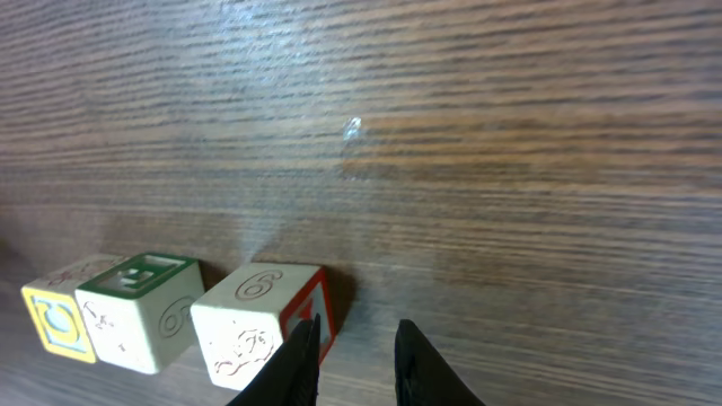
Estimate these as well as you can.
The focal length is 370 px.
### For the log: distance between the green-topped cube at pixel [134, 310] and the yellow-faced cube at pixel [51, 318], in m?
~0.049 m

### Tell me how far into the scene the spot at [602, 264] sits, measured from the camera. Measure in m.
~0.092 m

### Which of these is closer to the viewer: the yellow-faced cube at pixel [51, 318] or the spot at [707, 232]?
the spot at [707, 232]

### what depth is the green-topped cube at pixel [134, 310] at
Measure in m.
~0.117 m

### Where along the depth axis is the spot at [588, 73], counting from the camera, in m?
~0.080 m

